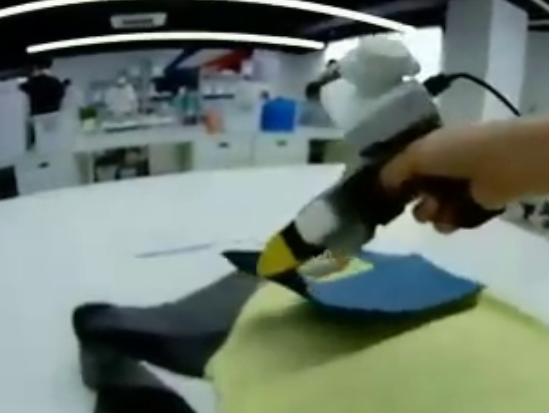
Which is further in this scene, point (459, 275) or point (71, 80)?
point (71, 80)

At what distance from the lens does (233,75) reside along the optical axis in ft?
20.087

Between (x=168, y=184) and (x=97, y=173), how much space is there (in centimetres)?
414.7

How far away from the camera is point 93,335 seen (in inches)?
11.25

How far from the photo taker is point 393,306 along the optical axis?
0.376 meters

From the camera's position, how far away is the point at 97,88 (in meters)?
5.655

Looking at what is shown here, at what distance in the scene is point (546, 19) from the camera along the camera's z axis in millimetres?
3778

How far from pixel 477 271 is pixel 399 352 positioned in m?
0.255

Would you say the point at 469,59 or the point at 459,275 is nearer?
the point at 459,275

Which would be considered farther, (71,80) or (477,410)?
(71,80)

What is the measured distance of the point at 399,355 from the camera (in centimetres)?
30.6

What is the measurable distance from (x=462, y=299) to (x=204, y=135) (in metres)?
2.194

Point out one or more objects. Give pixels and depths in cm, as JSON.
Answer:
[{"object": "dark sleeve", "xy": [135, 361], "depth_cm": 29.1}]

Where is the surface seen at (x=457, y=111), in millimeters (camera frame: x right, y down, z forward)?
(2077, -1196, 4130)

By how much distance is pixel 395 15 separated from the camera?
5.129 m

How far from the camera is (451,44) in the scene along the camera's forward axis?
4.142m

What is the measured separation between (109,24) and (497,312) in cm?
686.0

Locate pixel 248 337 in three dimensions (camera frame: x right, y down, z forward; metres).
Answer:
(-0.026, 0.116, 0.335)
